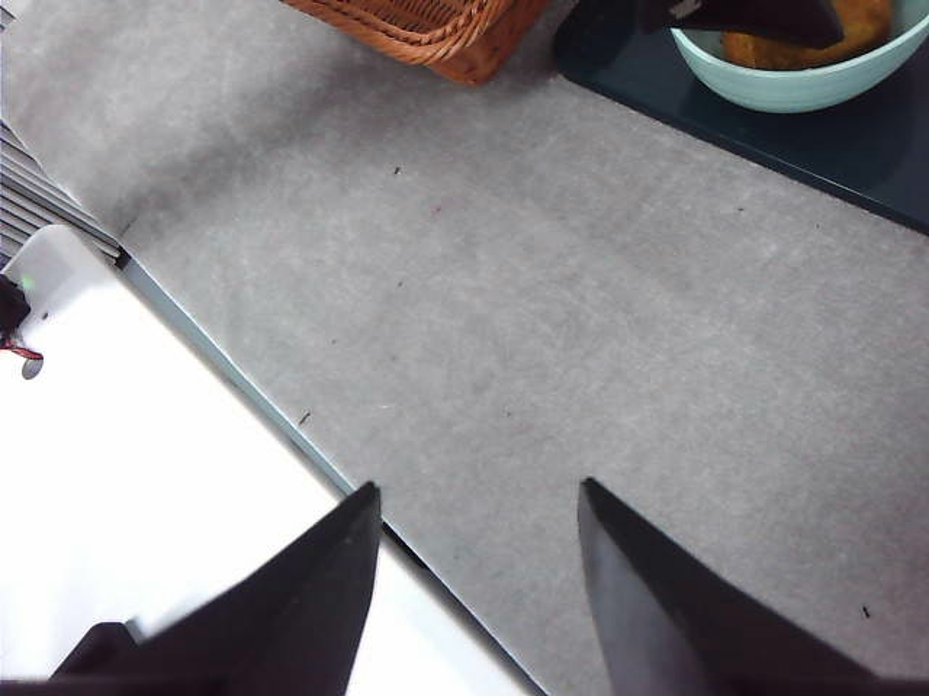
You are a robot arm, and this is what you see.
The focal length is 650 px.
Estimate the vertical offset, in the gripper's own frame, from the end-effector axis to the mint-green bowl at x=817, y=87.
74 millimeters up
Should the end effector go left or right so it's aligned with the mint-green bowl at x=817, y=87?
right
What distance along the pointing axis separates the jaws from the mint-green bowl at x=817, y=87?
186 millimeters
